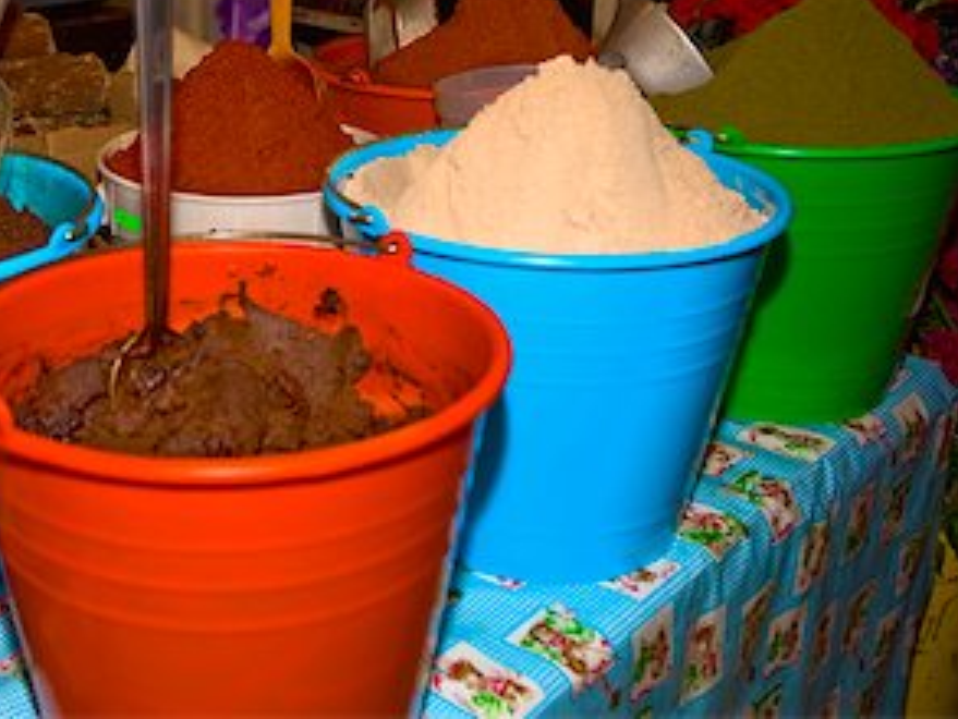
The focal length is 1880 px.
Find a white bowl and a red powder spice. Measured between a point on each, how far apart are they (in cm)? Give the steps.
White bowl: at (207, 207), depth ≈ 137.7 cm
Red powder spice: at (246, 129), depth ≈ 142.1 cm
Gap across the image ≈ 6.7 cm
Depth gap = 142.1 - 137.7 = 4.4 cm
Total distance = √(gap across the image² + depth gap²) = √(6.7² + 4.4²) = 8.0 cm
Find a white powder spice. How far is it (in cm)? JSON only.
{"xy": [560, 174], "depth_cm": 121.3}
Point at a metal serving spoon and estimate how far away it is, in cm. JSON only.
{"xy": [152, 142], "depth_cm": 105.7}
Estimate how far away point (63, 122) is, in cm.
168.7
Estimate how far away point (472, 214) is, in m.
1.222
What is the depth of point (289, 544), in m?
0.954
